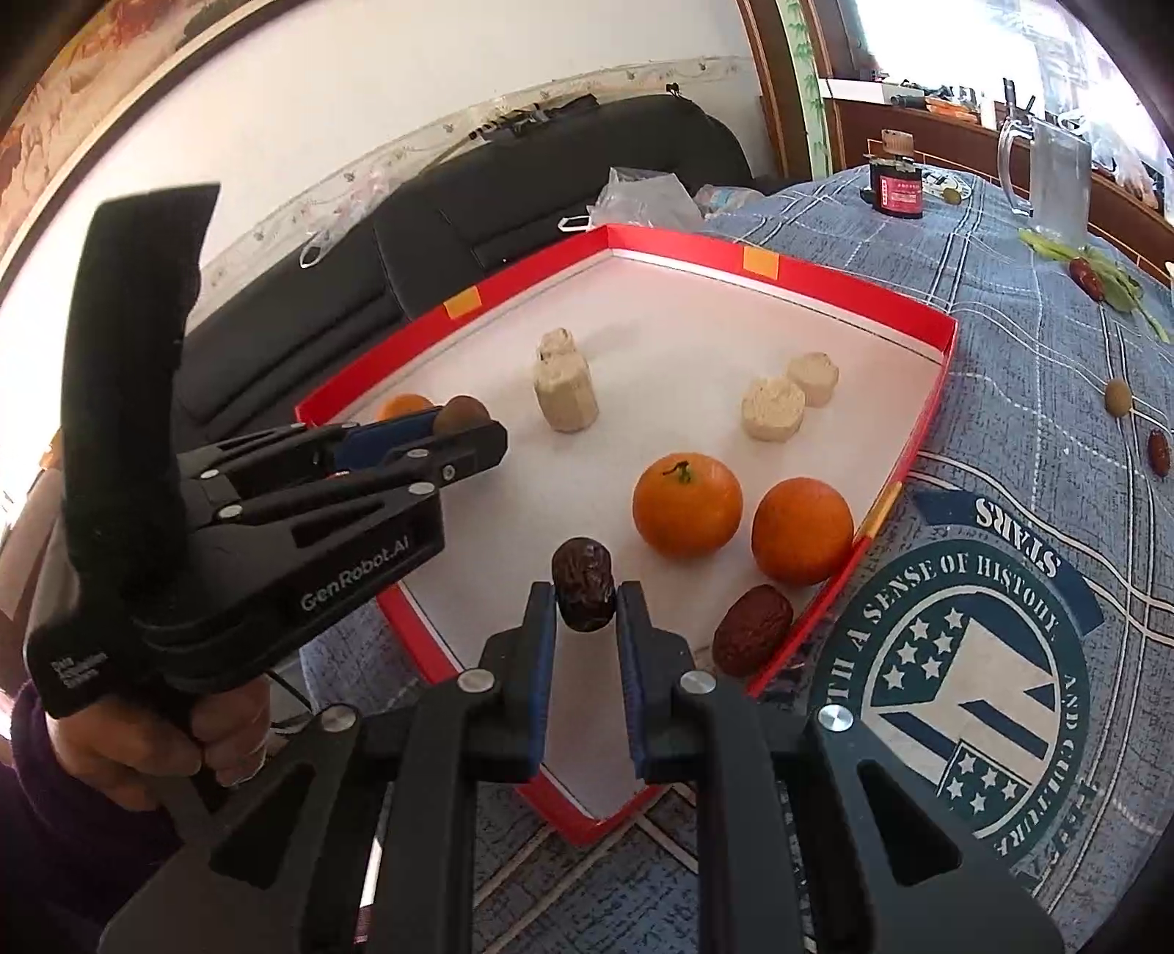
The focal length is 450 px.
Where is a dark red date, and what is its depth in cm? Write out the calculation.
Position in the image: (582, 593)
Edges: (577, 537), (590, 632)
Size in pixels = √((590 − 577)² + (632 − 537)²) = 96 px
Real size ≈ 2.7 cm
Distance from the camera = focal length × real size ÷ size in pixels = 450 × 2.7 ÷ 96 = 12.7 cm
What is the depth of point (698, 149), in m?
0.953
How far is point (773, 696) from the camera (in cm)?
11.1
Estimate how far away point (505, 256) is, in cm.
91.7
